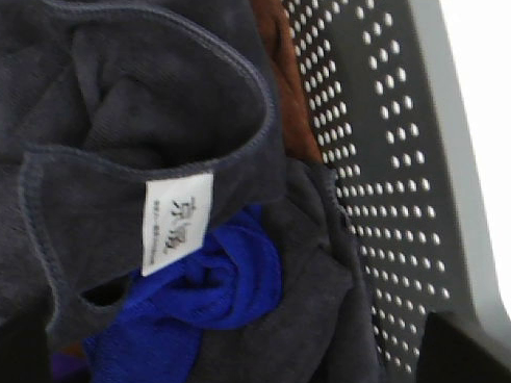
**Question:** How far is the white label at <177, 220> from where the fingertips are in millimeters? Format: JSON
**Answer:** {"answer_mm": 69}

**Question:** How far would my fingertips travel in a straight line to get to the blue cloth at <183, 311> in millimeters? Format: JSON
**Answer:** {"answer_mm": 137}

**Question:** on the wrist cam picture how far up or down is the dark gray towel at <110, 102> from where the fingers aim
[millimeters] Format: JSON Count up as positive.
**Answer:** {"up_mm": 42}

**Question:** Where does the dark gray towel at <110, 102> sit laterally compared with the fingertips in millimeters? Format: JSON Use signs: + is right.
**Answer:** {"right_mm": -48}

**Question:** Ignoring left-right and up-down, how far ahead of the fingers along the gripper's axis is the dark gray towel at <110, 102> in millimeters? Format: JSON
**Answer:** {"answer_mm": 107}

